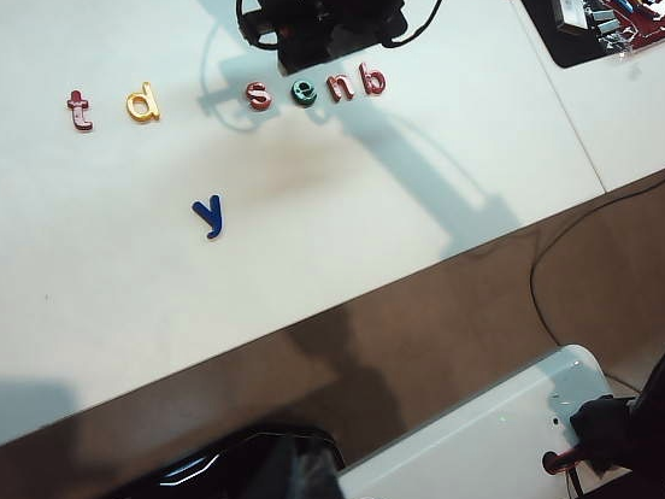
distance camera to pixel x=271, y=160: 48.3 cm
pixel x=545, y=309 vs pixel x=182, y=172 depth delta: 102.7 cm
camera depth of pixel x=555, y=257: 154.2 cm
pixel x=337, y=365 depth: 123.4 cm
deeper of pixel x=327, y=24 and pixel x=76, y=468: pixel x=76, y=468
